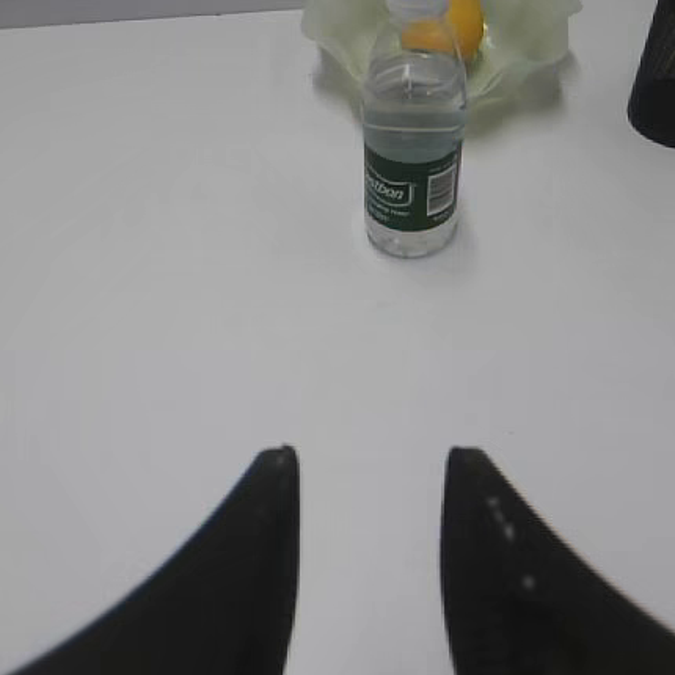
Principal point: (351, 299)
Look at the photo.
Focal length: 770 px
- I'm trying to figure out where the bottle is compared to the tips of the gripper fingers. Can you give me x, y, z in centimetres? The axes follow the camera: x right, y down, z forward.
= [3.1, -14.9, 28.3]
